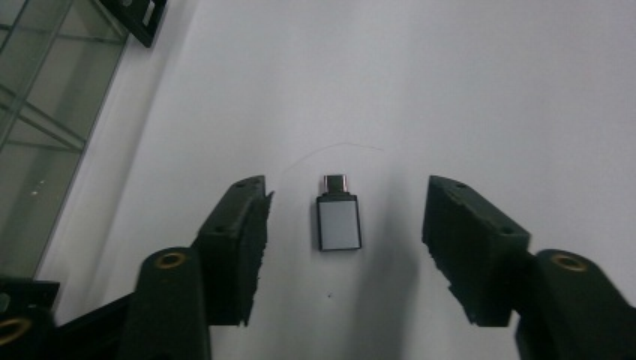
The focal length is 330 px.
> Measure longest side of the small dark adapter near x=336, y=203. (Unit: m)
Roughly 0.026 meters.
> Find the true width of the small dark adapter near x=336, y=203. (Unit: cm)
Around 1.3 centimeters across.
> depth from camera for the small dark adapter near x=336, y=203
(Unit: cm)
11.2 centimeters from the camera.
